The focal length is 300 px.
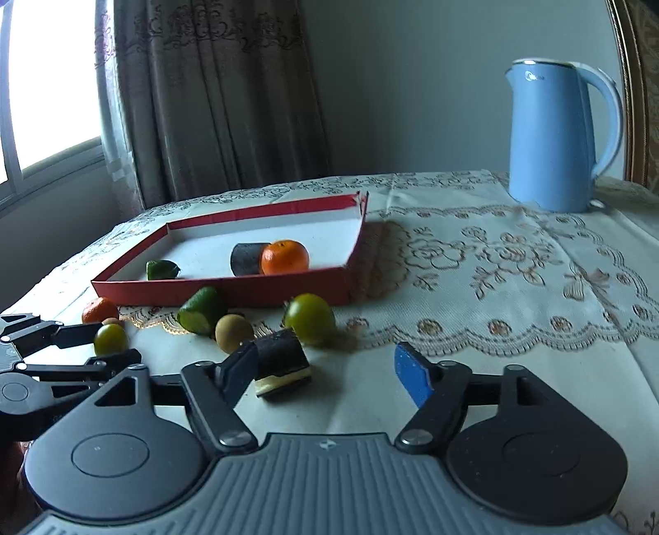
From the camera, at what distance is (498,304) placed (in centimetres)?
21.3

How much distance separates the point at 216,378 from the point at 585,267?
321 mm

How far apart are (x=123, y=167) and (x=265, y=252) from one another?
32.14 inches

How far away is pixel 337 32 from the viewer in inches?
39.20

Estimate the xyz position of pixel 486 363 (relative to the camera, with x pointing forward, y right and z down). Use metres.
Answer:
(0.167, 0.099, 0.055)

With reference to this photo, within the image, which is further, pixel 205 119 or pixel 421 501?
pixel 205 119

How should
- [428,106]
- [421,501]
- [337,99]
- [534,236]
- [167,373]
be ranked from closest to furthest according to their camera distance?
[421,501] → [167,373] → [534,236] → [428,106] → [337,99]

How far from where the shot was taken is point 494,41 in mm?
676

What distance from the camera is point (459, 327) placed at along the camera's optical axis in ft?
0.659

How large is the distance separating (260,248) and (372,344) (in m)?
0.149

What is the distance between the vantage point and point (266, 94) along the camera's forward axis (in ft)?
3.550

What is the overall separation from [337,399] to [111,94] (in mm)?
1030

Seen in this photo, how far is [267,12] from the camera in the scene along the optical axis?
91.8 cm

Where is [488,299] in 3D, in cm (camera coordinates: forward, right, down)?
(22.0, 12.8, 2.0)

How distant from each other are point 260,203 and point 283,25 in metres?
1.069

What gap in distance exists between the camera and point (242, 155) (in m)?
1.010

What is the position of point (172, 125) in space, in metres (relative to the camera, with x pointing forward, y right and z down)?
(0.766, -0.460, -0.446)

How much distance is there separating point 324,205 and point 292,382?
0.273 meters

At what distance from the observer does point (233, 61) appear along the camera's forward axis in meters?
0.853

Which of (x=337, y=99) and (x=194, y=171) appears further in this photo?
(x=337, y=99)

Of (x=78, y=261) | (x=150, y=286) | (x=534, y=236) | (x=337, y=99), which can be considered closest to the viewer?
(x=150, y=286)

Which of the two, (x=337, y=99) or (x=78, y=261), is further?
(x=337, y=99)

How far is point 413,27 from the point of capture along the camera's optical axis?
81.7 centimetres
